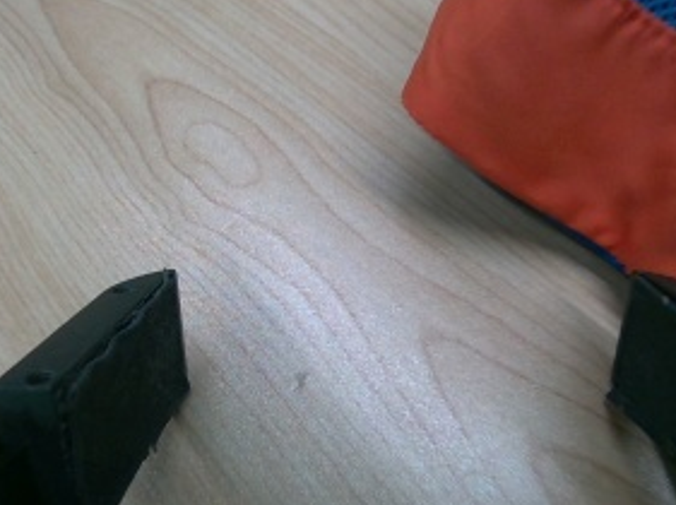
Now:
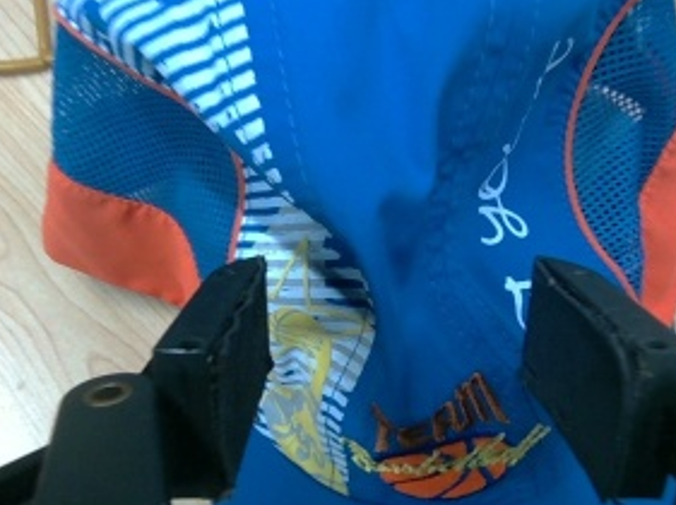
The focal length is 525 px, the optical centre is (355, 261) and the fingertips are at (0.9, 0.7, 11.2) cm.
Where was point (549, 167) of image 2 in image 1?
out of view
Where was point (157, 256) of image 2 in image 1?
[605, 133]
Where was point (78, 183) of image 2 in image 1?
out of view
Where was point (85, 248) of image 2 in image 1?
[501, 100]
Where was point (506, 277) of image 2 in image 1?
out of view
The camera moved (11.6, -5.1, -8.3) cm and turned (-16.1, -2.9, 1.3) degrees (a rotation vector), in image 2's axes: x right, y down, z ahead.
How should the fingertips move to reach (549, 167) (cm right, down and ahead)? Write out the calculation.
Match in image 1: out of view, so can't triangulate
Depth by eye ≈ 12.9 cm
Right of the camera = (x - centre x) · depth / focal length = (549 - 355) · 12.9 / 525 = 4.8 cm
Down from the camera = (y - centre y) · depth / focal length = (167 - 261) · 12.9 / 525 = -2.3 cm
From the fingertips = (right, down, depth) - fingertips = (4.8, -2.3, 12.9) - (0.9, 0.7, 11.2) = (3.9, -3.0, 1.7) cm
Between the fingers? no
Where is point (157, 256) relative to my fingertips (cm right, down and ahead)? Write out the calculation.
Match in image 1: (605, 133)
Lens distortion: small
Corrected for the turn = (605, 133) rotated by (16.1, 2.9, -1.3) degrees = (667, -53)
Shift in x = 667 - 157 = 510 px
Pixels from centre = 667 - 355 = 312 px
Depth = (focal length · move right - pixels from centre · move ahead) / shift = (525 · 11.6 - 312 · (-8.3)) / 510 = (6090 - (-2589.6)) / 510 = 8679.6 / 510 = 17.0 cm
Right of the camera = (x - centre x) · depth / focal length = (157 - 355) · 17.0 / 525 = -6.4 cm
Down from the camera = (y - centre y) · depth / focal length = (256 - 261) · 17.0 / 525 = -0.2 cm
From the fingertips = (right, down, depth) - fingertips = (-6.4, -0.2, 17.0) - (0.9, 0.7, 11.2) = (-7.3, -0.9, 5.8) cm
Between the fingers? no
